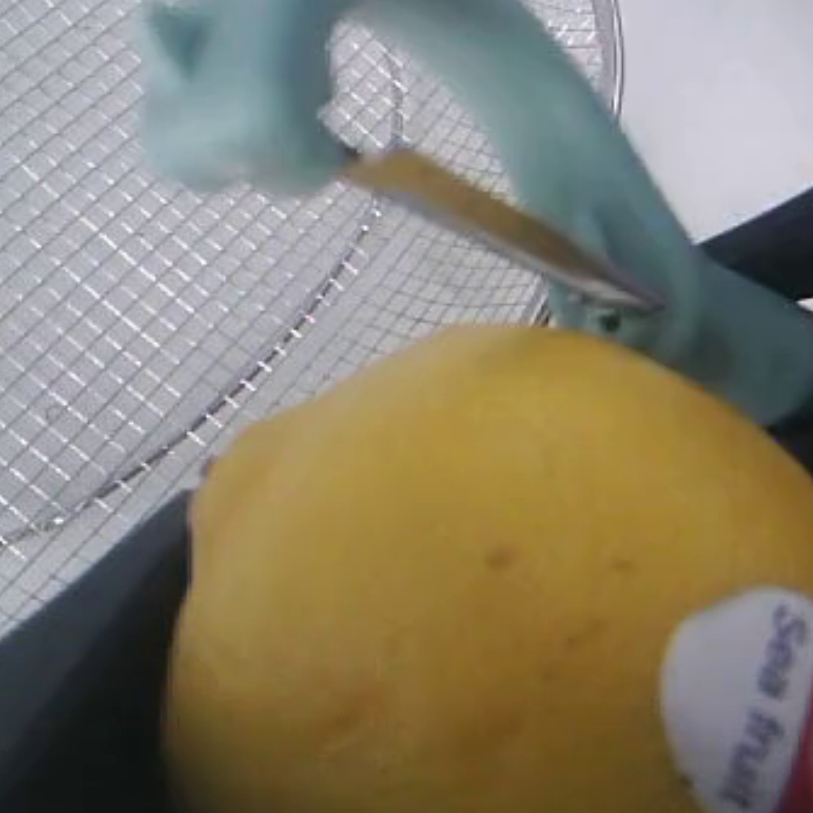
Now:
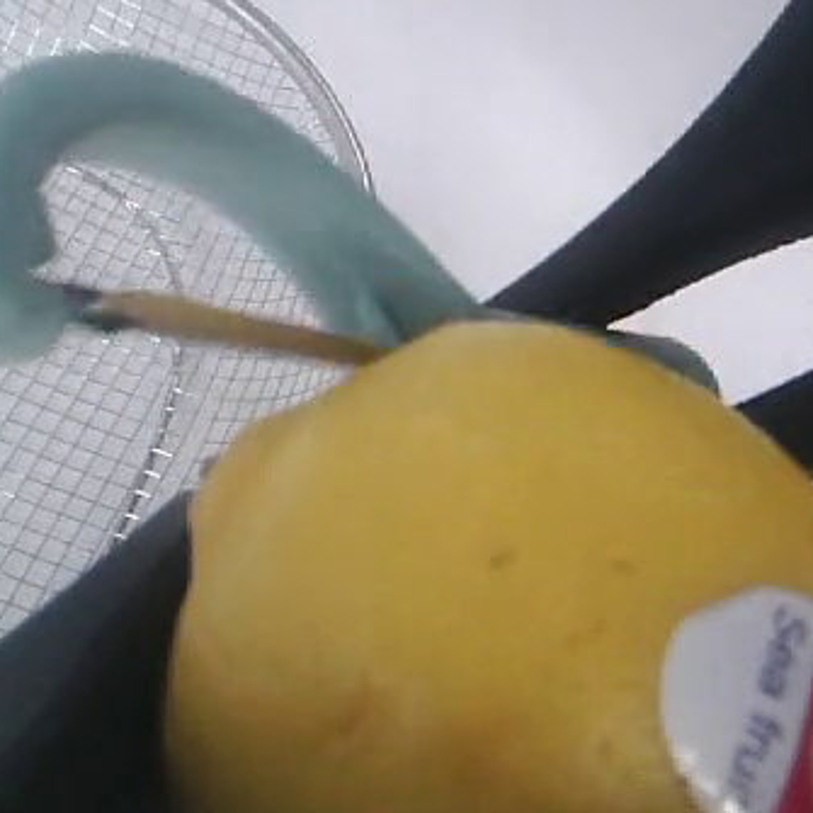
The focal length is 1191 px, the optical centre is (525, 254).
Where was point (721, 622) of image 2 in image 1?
moved
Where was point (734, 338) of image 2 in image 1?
out of view
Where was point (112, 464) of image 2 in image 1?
[298, 262]
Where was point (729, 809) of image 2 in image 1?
moved
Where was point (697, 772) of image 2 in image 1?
moved
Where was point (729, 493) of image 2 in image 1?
moved
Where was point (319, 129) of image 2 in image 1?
out of view
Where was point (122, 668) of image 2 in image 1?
on the gripper
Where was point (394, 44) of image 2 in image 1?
out of view
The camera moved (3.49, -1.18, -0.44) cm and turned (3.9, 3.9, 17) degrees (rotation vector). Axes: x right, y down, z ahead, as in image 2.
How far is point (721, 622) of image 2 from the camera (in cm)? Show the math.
In image 1: it moved, so can't triangulate
Depth by eye: about 7.9 cm
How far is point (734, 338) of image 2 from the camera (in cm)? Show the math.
In image 1: out of view, so can't triangulate
Depth by eye: about 46.0 cm
